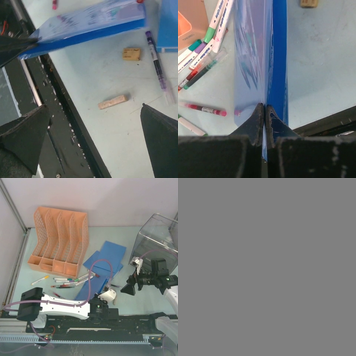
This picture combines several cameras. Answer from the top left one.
Range to the purple pen at x=159, y=68? Tell me briefly. About 277 mm from the camera.
Range to the black rail at x=60, y=103? Tell me briefly. About 364 mm from the camera.
The gripper needs to line up with the purple pen at x=159, y=68; what side-to-side move does that take? Tell me briefly. 111 mm right, more or less.
so is the black rail at x=60, y=103 left of the tool tip or what yep
